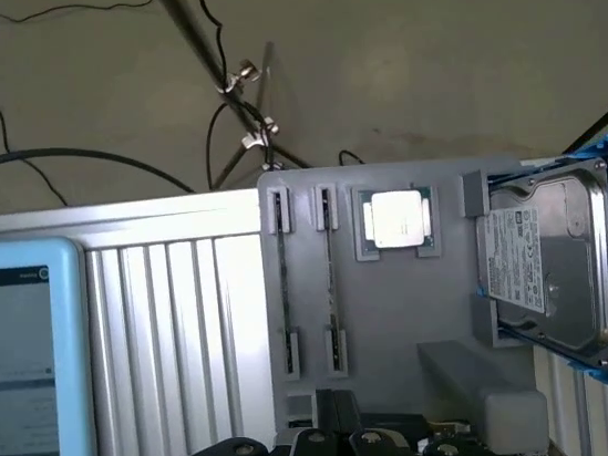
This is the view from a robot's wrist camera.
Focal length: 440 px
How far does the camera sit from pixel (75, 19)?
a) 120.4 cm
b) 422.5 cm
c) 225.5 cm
a
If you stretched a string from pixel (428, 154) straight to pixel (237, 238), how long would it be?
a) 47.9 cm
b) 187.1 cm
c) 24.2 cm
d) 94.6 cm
d
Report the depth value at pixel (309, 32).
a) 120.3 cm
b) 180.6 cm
a
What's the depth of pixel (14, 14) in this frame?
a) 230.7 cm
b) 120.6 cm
b
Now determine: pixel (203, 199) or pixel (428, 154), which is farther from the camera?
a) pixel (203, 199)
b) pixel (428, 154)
b
